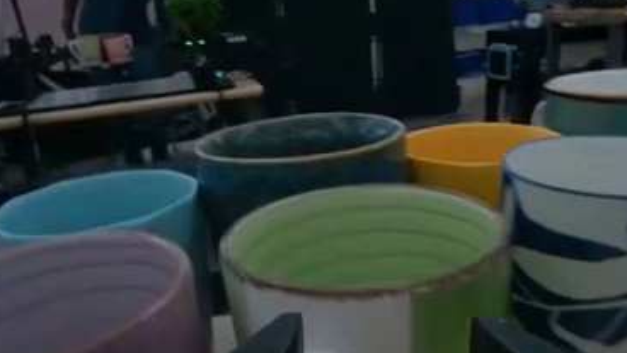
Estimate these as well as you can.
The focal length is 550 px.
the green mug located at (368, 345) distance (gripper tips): 3.4 cm.
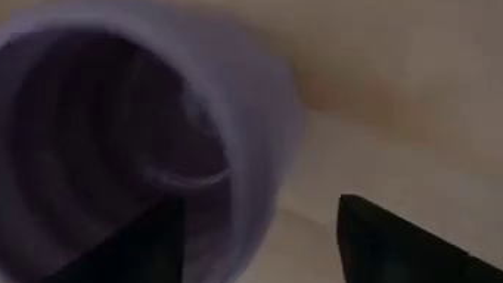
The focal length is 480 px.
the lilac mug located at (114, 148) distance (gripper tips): 8.3 cm.
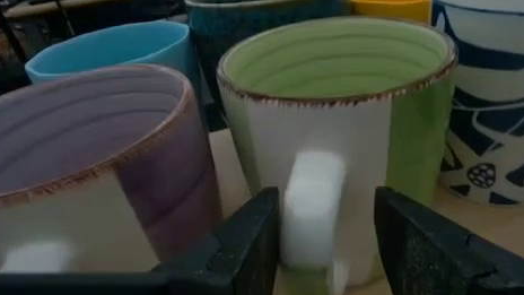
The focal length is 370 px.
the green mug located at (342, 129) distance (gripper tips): 2.4 cm.
